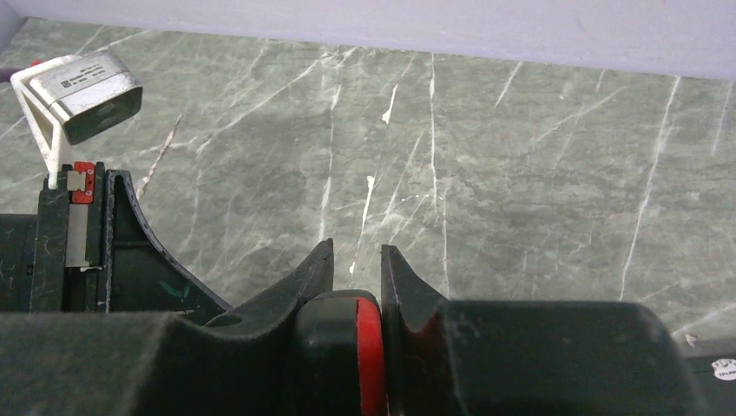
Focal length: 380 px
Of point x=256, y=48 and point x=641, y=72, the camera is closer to point x=641, y=72.
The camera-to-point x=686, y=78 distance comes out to 14 inches.
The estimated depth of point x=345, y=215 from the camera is 13 inches.
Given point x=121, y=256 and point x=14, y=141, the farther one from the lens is point x=14, y=141.
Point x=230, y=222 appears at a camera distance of 14 inches.
